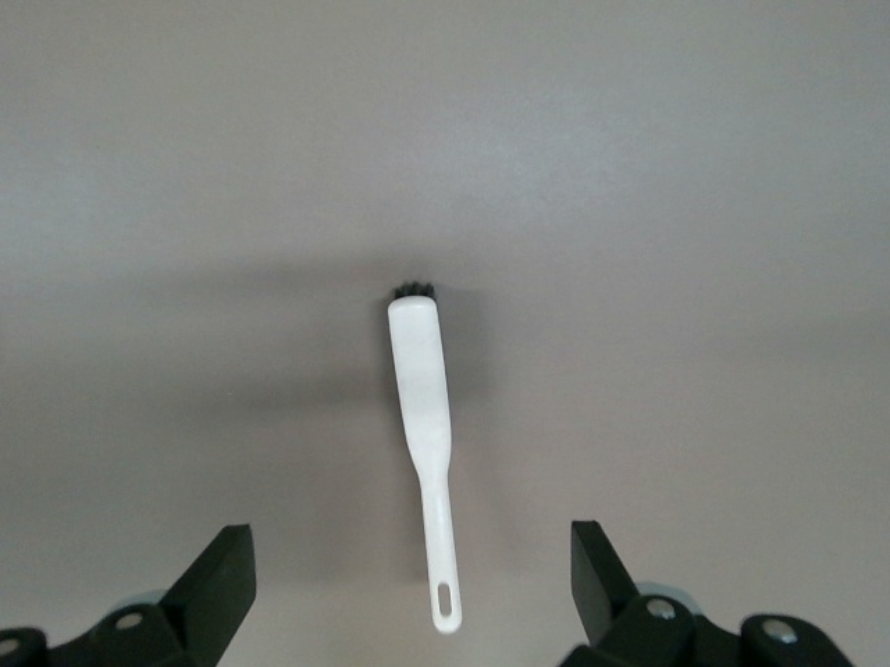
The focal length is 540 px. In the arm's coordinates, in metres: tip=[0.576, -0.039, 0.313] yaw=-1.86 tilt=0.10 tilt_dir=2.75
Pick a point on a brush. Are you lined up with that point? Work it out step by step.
Brush: at (415, 334)
Where the gripper would land: (434, 339)
Offset right in the image ≈ -0.015 m
Offset up in the image ≈ 0.006 m
Image right, in the arm's axes = (cos(yaw), sin(yaw)) = (cos(-1.86), sin(-1.86)) = (-0.285, -0.958)
Image up, in the arm's axes = (-sin(yaw), cos(yaw)) = (0.958, -0.285)
Move = offset right × image right + offset up × image up = -0.015 × (-0.285, -0.958) + 0.006 × (0.958, -0.285) = (0.010, 0.013) m
New position = tip + move = (0.576, -0.039) + (0.010, 0.013) = (0.586, -0.026) m
Length of the move = √(0.010² + 0.013²) = 0.016 m
Lined up (within 0.02 m)? 0.016 < 0.02, so yes
